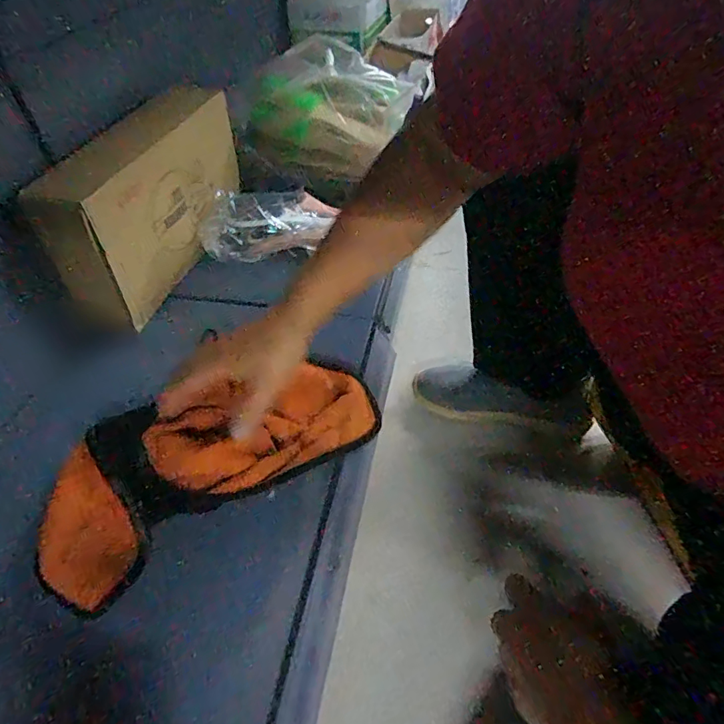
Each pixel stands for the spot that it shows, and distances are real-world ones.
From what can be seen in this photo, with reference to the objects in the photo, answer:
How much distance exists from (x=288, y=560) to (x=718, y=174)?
1.815ft

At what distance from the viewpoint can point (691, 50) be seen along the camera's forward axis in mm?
419

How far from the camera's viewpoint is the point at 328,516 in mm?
426

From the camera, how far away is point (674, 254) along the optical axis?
20.04 inches

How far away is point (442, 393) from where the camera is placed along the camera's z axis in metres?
0.682

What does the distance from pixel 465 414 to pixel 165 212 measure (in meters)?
0.473

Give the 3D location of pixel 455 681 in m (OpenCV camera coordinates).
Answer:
(0.091, 0.313, 0.493)

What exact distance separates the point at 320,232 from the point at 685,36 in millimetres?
444

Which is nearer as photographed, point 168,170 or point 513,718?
point 513,718

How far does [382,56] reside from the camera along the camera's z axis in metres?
0.936

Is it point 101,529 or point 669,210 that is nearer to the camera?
point 101,529

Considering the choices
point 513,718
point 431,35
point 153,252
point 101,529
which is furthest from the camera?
point 431,35

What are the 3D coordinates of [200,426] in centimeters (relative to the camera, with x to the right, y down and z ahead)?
(-15.2, 6.0, 45.0)

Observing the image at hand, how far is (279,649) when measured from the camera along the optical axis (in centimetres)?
36.4

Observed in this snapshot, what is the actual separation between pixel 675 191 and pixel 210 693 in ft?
2.006

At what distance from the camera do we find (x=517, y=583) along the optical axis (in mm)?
543

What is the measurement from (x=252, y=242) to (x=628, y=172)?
0.443m

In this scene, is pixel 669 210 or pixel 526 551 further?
pixel 526 551

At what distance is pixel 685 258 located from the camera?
0.505 meters

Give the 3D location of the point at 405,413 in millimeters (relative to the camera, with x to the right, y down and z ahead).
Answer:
(62, 74, 691)

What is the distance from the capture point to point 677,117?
0.458m

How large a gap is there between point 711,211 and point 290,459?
49.4cm

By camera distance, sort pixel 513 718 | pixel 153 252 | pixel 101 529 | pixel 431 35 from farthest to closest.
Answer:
pixel 431 35 → pixel 153 252 → pixel 513 718 → pixel 101 529
